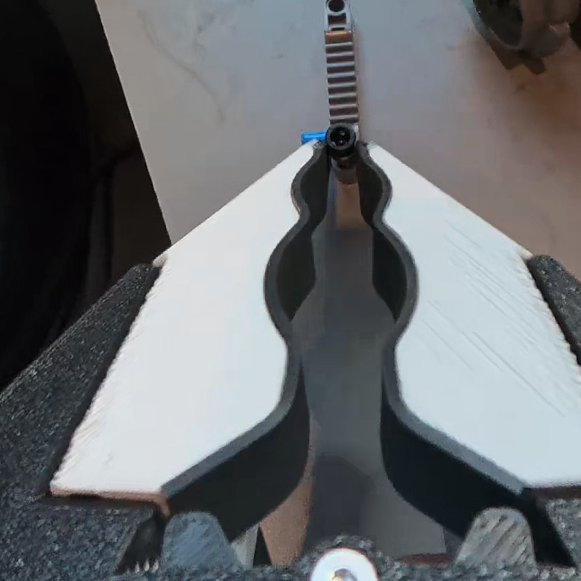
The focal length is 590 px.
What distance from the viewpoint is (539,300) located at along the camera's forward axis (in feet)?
0.283

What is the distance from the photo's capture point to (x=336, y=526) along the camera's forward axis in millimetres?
152

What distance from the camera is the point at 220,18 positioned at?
0.578 feet

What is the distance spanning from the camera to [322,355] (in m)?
0.157

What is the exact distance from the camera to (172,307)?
9.0 cm

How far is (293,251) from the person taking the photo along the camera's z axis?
0.332 ft

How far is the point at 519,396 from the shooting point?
74 mm
